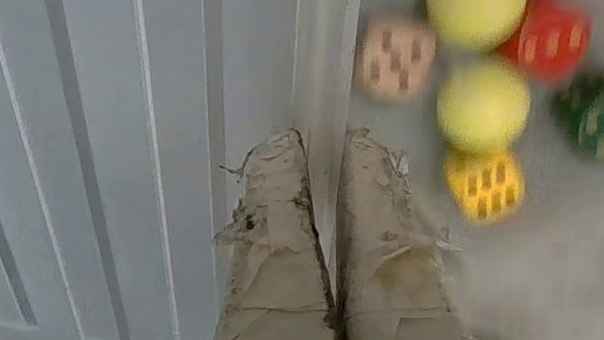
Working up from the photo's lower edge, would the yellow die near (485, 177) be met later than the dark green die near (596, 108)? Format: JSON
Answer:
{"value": "no"}
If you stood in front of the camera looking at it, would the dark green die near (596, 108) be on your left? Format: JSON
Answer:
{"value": "yes"}
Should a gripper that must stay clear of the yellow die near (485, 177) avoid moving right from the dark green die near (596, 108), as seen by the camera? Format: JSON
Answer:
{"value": "no"}
